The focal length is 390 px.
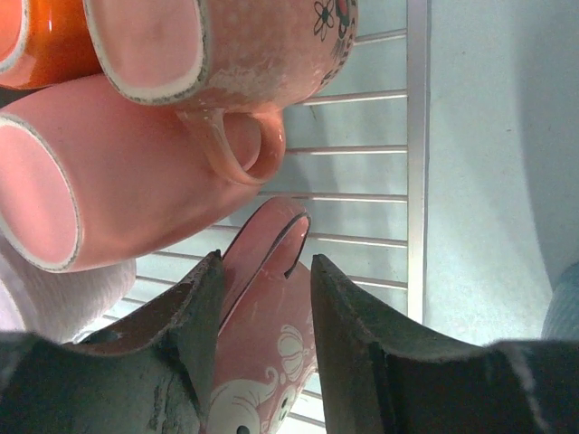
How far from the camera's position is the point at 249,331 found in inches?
6.34

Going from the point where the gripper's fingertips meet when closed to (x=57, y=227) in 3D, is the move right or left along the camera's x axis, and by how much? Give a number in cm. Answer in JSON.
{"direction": "left", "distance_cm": 7.0}

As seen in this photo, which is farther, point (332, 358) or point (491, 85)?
point (491, 85)

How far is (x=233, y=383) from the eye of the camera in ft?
0.491

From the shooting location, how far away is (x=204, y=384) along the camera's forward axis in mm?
100

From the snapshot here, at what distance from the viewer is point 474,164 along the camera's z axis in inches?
8.04

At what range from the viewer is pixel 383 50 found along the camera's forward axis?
0.202 m

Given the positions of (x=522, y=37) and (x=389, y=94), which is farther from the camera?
(x=389, y=94)

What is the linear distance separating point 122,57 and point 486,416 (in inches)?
4.63

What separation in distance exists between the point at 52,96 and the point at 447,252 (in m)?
0.208

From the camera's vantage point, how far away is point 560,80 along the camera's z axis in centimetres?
17.7

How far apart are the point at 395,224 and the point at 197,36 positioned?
6.70 inches

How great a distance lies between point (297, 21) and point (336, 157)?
0.118 m

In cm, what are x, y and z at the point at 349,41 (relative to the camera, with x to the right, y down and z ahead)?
(2.5, -7.2, 16.1)

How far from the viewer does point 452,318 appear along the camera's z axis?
242mm

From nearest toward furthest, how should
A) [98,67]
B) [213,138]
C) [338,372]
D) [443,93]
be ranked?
[338,372], [213,138], [98,67], [443,93]

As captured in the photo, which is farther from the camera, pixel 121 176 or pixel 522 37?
pixel 522 37

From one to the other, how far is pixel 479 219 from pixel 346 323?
0.158 m

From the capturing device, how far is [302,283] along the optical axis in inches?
7.35

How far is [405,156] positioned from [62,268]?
0.174 m

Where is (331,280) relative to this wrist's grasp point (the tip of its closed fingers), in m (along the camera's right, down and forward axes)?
(0.021, 0.001, -0.036)

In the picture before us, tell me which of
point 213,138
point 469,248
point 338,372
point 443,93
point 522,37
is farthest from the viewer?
point 469,248

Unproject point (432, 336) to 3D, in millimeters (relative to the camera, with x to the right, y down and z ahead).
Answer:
(28, 23, 77)

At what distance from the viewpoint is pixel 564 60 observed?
0.569 ft

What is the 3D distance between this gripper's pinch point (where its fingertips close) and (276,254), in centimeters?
3.1

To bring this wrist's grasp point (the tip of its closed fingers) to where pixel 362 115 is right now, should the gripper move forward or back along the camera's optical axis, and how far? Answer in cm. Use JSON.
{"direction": "forward", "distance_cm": 7.0}

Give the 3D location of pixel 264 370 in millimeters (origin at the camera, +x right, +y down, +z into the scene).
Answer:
(-10, 63, 158)
